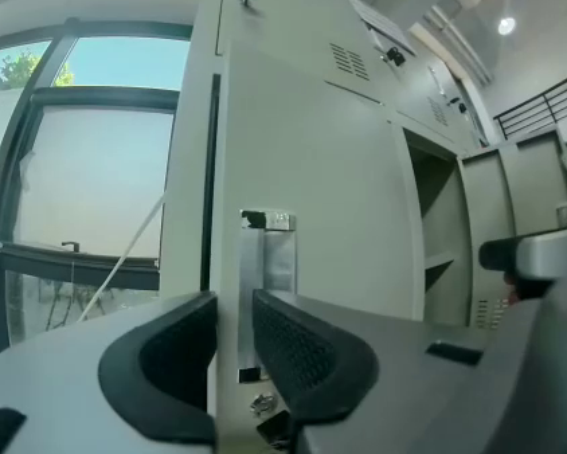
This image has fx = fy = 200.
[request] What's the depth to point column 67, row 281?
[reply] 530 mm
[request] I want to know how far point column 67, row 281 is from point column 374, row 53.
[reply] 1214 mm
[request] As seen in the photo, which lies farther from the camera: point column 374, row 53 or point column 208, row 11?
[reply] Point column 374, row 53
[request] camera to point column 308, row 71 longer than camera to point column 233, row 139?
[reply] Yes
[request] What's the z-distance of point column 273, row 157 from the camera?
[reply] 153 mm
